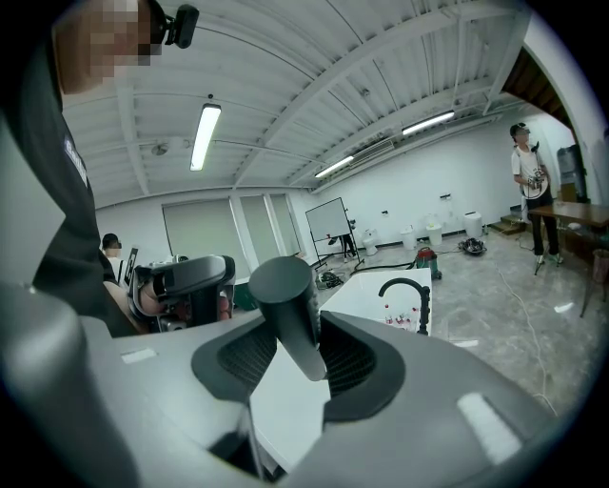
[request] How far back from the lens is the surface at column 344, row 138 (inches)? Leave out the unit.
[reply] 115.1
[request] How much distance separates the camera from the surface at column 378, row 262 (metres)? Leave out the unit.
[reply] 3.396
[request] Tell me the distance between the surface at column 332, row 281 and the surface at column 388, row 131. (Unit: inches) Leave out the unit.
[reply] 152.7
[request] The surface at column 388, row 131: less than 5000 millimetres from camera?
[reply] yes
